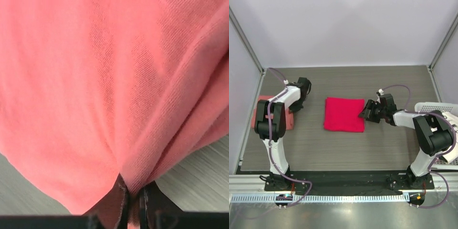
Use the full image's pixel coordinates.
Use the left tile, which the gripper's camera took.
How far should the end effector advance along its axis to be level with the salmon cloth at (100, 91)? 2 inches.
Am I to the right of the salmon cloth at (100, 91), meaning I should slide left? Yes
